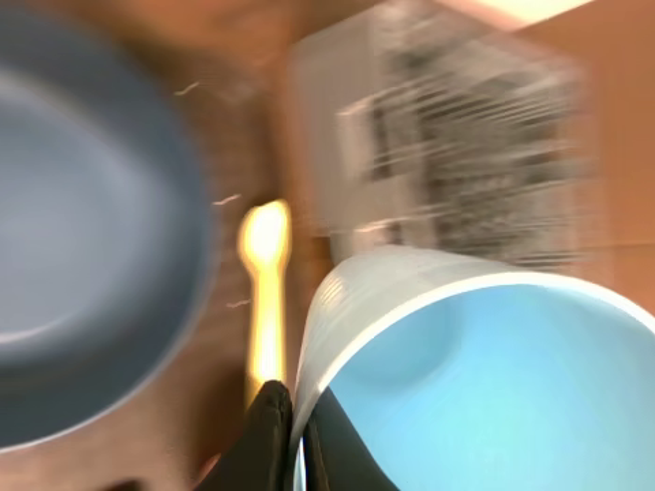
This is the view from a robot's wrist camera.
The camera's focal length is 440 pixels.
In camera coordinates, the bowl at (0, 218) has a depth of 22 centimetres.
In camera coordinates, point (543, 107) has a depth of 68 centimetres.
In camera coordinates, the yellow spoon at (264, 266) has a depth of 34 centimetres.
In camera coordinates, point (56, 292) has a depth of 24 centimetres.
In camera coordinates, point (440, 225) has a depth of 55 centimetres.
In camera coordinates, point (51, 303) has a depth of 23 centimetres.
